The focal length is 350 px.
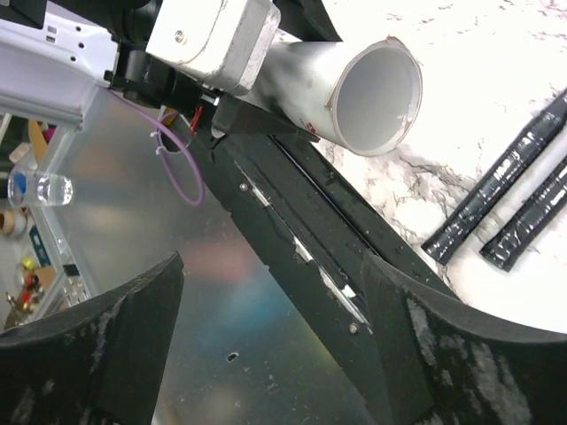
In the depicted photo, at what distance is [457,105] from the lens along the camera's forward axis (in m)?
0.354

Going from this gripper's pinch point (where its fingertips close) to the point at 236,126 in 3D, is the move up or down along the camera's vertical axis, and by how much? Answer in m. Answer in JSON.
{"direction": "up", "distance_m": 0.072}

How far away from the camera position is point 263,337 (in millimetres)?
471

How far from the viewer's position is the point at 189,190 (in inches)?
21.96

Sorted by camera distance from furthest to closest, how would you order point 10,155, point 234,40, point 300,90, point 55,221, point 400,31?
point 10,155 → point 55,221 → point 400,31 → point 300,90 → point 234,40

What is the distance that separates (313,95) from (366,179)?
0.202 m

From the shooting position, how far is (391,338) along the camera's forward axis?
10.3 centimetres

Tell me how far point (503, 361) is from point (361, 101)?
189mm

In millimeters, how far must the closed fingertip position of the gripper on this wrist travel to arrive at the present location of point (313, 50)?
156

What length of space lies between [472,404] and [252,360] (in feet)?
1.498

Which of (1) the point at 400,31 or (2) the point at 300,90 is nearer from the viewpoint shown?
(2) the point at 300,90

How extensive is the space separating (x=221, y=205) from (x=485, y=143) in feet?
1.141

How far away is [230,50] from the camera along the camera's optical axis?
0.136m

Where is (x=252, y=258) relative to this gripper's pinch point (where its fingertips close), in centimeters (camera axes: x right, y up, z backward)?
(-4.1, -4.3, -33.7)

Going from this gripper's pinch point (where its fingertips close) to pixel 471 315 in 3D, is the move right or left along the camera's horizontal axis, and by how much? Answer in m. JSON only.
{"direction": "right", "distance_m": 0.049}

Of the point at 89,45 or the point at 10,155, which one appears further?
the point at 10,155

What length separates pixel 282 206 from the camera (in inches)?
18.30

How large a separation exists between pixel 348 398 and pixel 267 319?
5.46 inches

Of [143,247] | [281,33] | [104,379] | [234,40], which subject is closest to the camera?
[104,379]

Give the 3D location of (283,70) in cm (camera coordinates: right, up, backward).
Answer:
(-0.1, 10.2, -24.7)

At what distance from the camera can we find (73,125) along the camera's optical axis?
73.7 cm

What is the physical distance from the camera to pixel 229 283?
506 millimetres

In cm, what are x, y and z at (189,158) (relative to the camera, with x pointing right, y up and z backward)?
(-15.5, 9.0, -55.6)

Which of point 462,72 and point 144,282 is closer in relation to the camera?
point 144,282

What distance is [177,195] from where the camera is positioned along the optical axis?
1.876 feet

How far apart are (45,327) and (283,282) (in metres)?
0.391

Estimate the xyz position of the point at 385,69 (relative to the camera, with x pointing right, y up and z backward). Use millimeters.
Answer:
(60, 87, -208)
